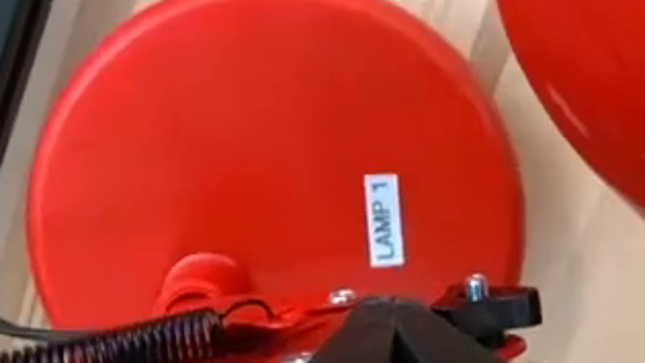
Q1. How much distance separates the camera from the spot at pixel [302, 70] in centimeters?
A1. 17.0 cm

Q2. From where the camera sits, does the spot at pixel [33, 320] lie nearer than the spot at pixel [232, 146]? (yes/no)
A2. no

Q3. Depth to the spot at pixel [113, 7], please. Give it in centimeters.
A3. 19.8 cm

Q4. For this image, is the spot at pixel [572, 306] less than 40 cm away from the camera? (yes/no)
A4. yes

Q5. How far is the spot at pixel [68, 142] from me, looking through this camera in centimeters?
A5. 17.5 cm

